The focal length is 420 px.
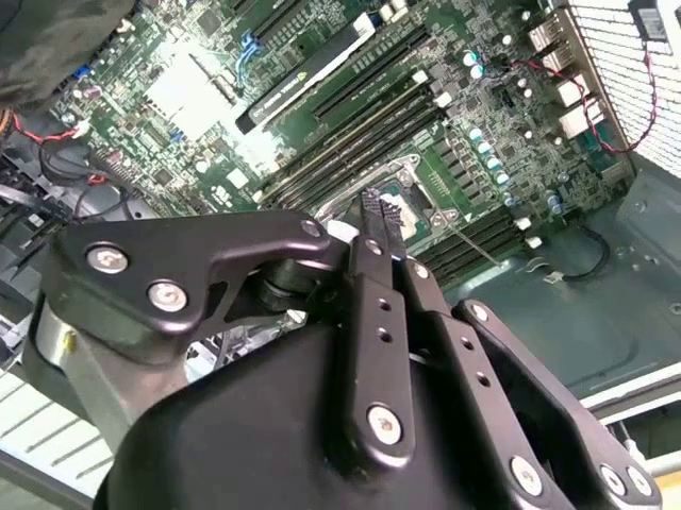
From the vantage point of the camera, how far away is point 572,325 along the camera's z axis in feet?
0.90

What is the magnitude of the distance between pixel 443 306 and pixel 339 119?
0.695ft

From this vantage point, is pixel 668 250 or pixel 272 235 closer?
pixel 272 235

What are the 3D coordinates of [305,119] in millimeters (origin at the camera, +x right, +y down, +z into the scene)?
(-23, -94, 296)

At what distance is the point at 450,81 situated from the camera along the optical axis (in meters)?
0.28

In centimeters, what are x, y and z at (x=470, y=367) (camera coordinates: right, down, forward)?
(2.7, 2.3, 8.5)

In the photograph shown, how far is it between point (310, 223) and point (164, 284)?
0.165 ft

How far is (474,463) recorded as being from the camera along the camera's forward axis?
0.225 ft

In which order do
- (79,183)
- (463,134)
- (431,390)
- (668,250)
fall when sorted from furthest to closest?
(79,183), (463,134), (668,250), (431,390)

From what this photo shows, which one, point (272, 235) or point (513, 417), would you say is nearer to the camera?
point (513, 417)

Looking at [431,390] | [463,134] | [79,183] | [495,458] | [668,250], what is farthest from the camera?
[79,183]

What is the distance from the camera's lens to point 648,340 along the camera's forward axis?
233mm

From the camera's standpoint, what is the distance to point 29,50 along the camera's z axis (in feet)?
0.73

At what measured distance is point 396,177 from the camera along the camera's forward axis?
31.5cm

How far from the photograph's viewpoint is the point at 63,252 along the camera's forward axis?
0.223ft

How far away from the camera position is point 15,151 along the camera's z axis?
279mm

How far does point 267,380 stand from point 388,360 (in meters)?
0.02

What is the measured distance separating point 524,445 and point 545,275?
0.927 ft

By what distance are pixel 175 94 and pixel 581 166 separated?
292mm

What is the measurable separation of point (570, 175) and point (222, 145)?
257 mm

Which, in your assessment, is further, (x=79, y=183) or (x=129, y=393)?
(x=79, y=183)

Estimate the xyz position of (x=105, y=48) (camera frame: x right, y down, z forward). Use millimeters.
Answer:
(-155, -136, 277)

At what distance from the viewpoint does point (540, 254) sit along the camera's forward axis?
0.34 m
